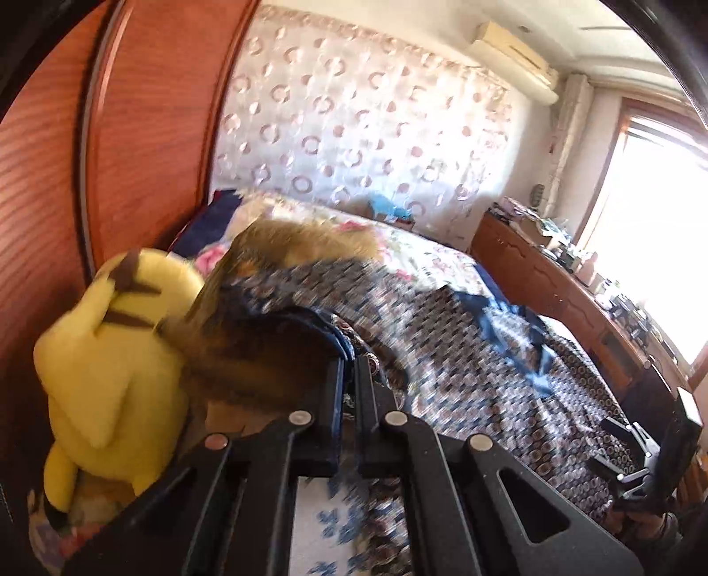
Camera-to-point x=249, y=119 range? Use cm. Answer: Its depth is about 158.3 cm.
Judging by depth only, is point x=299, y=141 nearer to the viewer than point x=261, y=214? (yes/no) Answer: No
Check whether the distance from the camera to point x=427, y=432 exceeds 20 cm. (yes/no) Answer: No
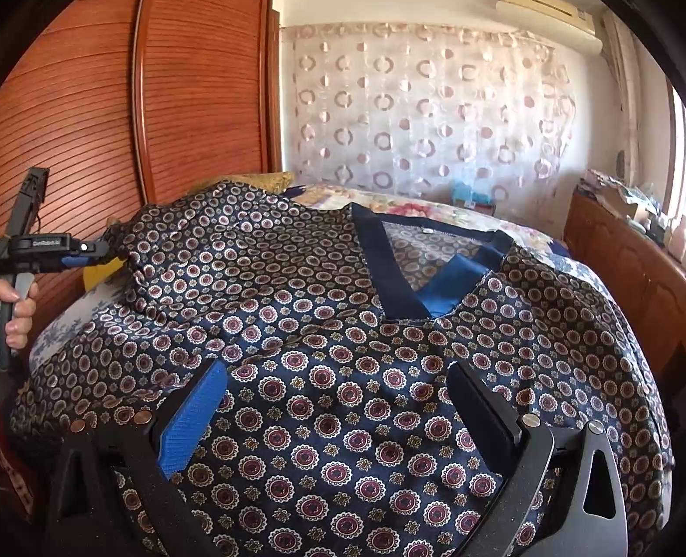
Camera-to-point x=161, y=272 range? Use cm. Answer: Its depth is about 23.8 cm.
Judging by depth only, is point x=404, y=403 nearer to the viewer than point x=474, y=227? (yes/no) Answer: Yes
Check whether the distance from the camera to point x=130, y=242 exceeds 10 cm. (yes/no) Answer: Yes
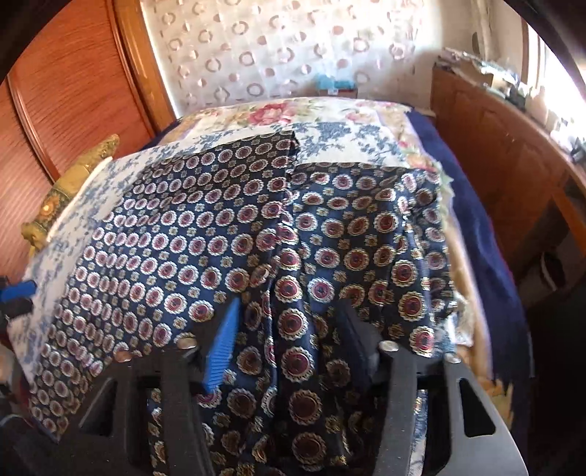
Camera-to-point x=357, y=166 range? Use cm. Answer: Its depth is about 17.0 cm.
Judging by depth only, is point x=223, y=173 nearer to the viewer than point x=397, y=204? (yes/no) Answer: No
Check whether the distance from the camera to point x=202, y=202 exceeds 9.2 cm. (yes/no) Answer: Yes
